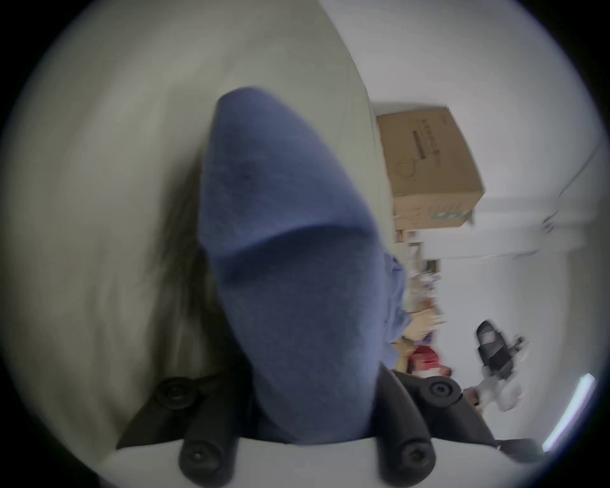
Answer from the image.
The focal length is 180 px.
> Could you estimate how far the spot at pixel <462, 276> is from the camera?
231.5 centimetres.
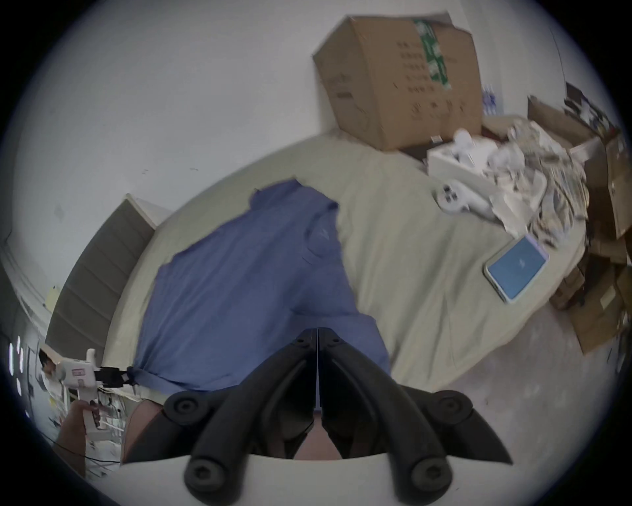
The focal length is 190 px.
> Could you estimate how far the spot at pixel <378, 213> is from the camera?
36.5 centimetres.
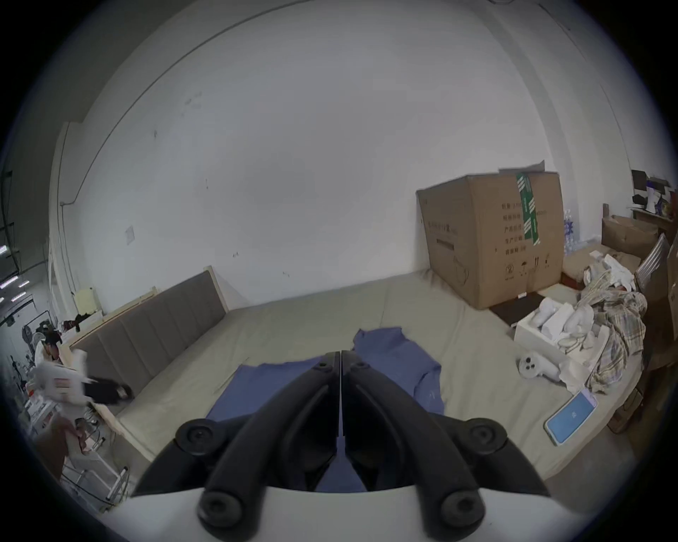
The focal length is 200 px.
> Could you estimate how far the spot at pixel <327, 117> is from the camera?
100.8 centimetres.
